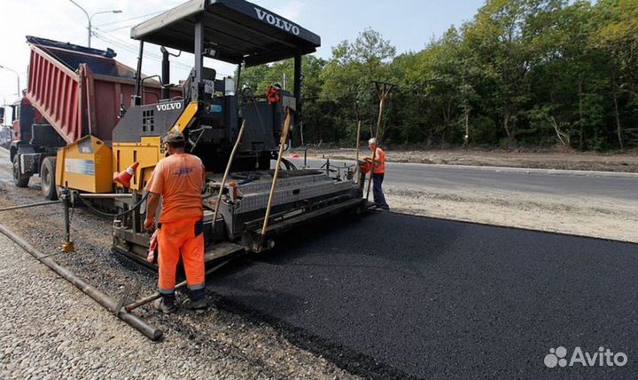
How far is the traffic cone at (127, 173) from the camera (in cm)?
342.0
